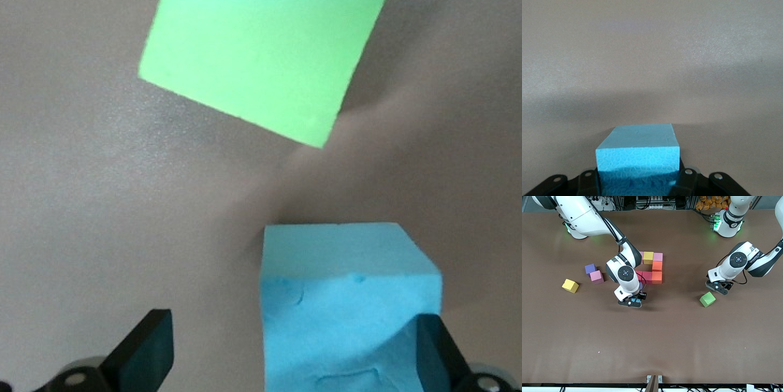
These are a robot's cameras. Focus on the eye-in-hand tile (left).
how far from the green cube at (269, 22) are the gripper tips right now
Roughly 11.6cm.

